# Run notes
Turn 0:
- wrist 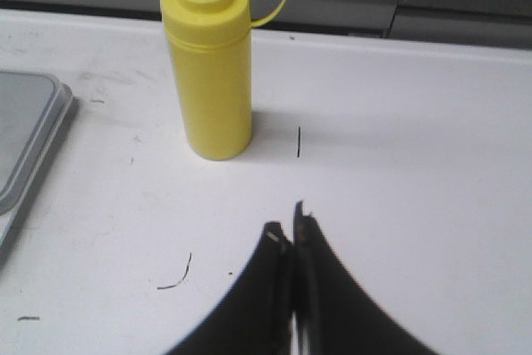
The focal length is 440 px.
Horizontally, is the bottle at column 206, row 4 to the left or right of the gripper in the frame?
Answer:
Left.
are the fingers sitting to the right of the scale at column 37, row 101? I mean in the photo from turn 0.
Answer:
Yes.
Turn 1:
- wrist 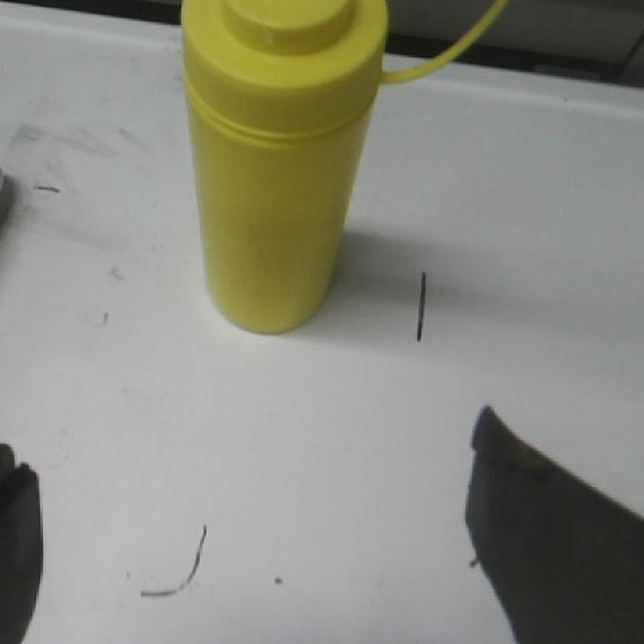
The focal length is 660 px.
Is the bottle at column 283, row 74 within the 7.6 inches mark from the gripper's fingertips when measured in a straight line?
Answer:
Yes.
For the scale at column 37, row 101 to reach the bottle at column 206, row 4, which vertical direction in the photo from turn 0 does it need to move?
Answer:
Up.
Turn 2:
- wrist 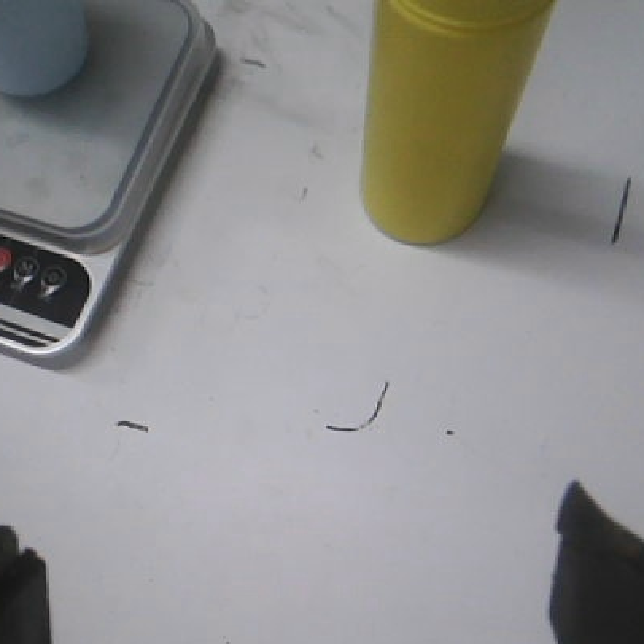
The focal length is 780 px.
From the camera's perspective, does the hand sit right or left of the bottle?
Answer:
Left.
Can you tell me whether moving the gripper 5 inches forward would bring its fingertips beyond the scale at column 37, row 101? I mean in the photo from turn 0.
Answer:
No.
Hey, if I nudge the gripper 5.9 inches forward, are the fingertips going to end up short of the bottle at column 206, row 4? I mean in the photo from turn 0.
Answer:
Yes.
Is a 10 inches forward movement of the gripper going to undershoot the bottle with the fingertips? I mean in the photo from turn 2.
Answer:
No.
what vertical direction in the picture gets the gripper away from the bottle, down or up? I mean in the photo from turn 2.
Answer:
Down.
